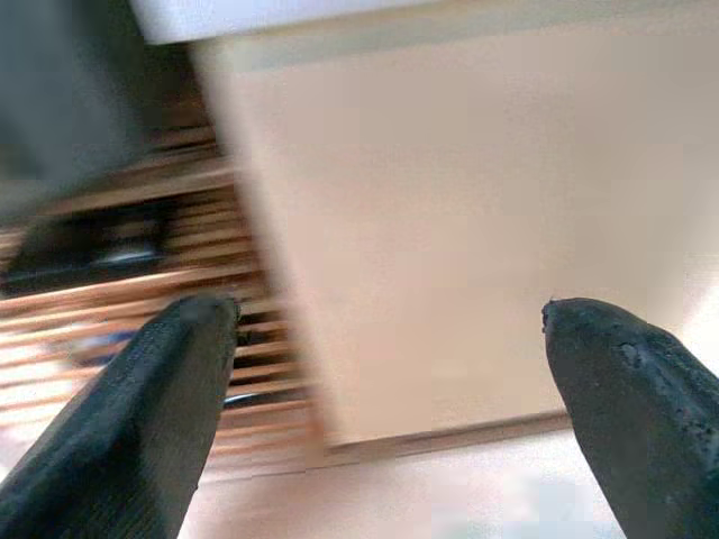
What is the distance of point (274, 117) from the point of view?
0.392 m

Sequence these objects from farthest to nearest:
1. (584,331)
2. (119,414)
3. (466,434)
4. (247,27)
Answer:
(466,434) → (247,27) → (584,331) → (119,414)

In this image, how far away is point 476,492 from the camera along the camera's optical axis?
783 mm

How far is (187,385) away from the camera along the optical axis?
0.243ft

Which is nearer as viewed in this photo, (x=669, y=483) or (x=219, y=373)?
(x=669, y=483)

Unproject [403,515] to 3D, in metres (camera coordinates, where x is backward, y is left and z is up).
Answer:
(-0.779, -0.078, -0.434)

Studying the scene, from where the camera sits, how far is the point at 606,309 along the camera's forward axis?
0.282 feet

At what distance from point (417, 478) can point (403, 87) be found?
2.284 feet

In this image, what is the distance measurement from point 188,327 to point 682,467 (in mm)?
77

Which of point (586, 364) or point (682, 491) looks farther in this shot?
point (586, 364)

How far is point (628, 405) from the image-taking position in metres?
0.072

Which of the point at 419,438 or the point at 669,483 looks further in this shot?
the point at 419,438

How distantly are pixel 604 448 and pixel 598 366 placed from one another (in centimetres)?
1.5

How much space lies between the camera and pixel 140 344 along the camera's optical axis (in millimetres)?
73

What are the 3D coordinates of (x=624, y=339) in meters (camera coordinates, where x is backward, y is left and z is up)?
(-0.074, -0.044, -0.012)

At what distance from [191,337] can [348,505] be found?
2.754 feet

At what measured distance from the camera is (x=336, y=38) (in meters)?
0.340

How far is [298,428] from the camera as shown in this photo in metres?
0.866

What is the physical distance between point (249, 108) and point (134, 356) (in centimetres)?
35.2

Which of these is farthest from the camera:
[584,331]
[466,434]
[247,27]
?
[466,434]

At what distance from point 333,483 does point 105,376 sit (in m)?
0.857

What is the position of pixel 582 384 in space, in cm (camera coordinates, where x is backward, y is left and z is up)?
(-8.6, -4.3, -2.3)

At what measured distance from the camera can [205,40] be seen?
0.342 meters
